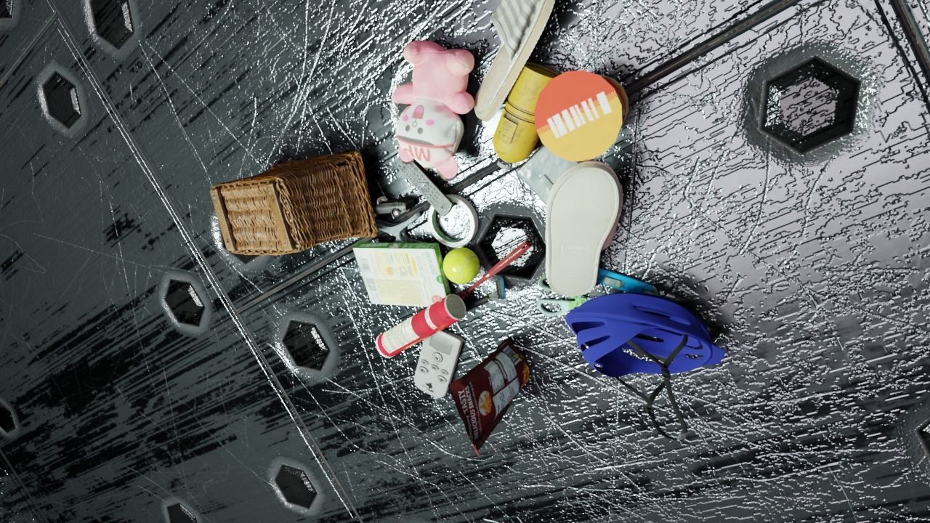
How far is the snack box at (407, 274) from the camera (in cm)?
124.8
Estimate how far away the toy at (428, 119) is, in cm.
110.0
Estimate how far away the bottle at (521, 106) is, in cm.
104.8
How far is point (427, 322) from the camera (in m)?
1.235
